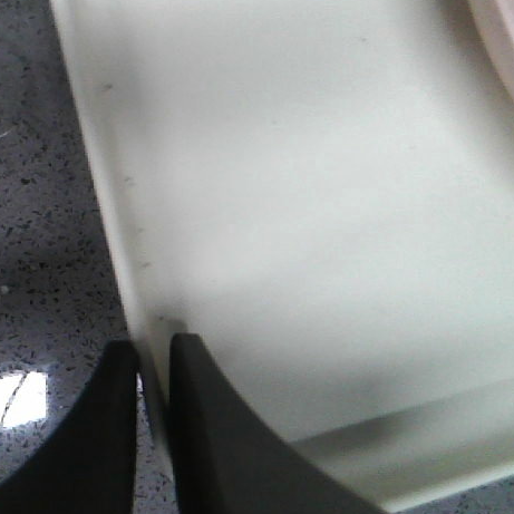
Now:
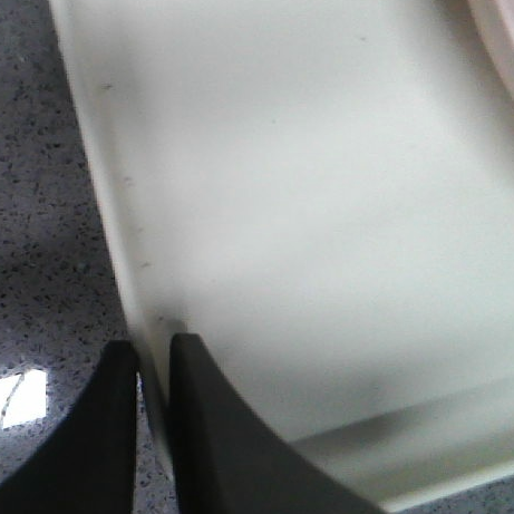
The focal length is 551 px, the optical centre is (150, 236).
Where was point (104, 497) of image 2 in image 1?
on the gripper
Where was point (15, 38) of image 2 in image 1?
hidden
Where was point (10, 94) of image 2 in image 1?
[68, 92]
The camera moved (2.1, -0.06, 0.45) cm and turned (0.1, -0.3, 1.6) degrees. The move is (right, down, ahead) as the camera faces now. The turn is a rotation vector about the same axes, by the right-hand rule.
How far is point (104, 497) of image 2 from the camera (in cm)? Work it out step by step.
In image 1: it moves with the camera, so can't triangulate
Depth ≈ 6.4 cm
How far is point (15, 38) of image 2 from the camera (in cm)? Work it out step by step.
In image 1: hidden, so can't triangulate
Depth ≈ 21.6 cm
